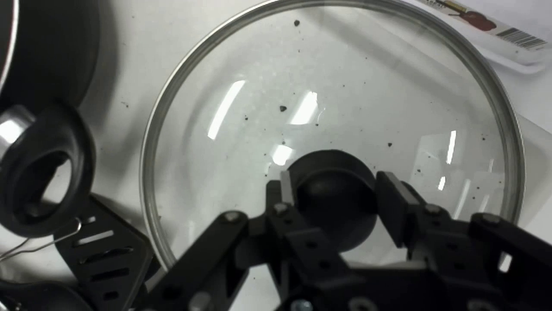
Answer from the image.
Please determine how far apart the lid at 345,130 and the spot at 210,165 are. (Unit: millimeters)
123 millimeters.

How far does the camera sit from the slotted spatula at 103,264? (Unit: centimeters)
28.1 centimeters.

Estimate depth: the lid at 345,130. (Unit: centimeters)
27.5 centimeters.

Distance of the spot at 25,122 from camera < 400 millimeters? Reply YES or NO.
YES.

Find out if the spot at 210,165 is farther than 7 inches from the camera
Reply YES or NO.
YES.

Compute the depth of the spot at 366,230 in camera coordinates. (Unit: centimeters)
16.9 centimeters.

